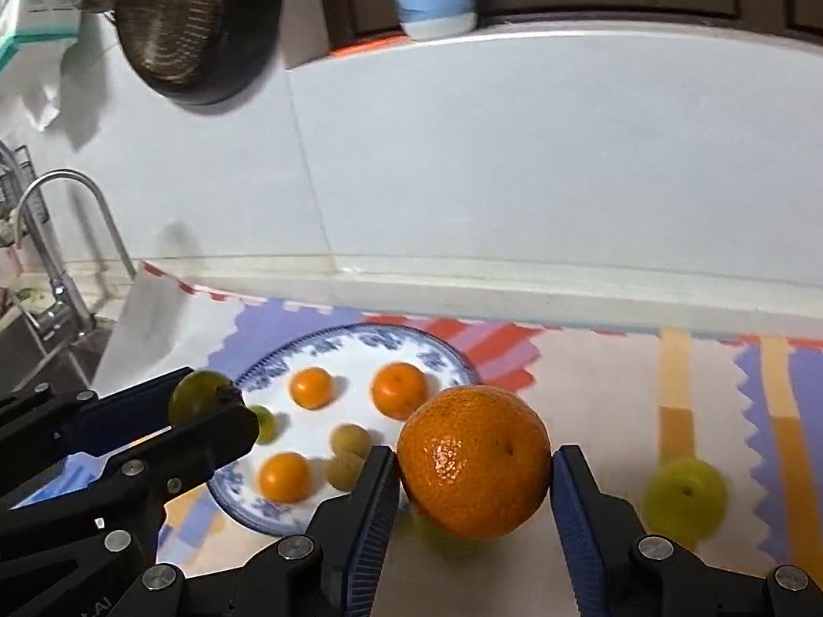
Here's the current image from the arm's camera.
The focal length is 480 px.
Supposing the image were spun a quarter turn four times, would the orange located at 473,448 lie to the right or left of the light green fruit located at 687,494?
Left.
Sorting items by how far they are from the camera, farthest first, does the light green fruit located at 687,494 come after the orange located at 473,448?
No.
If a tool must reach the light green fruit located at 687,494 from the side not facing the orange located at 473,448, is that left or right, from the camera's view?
Right.
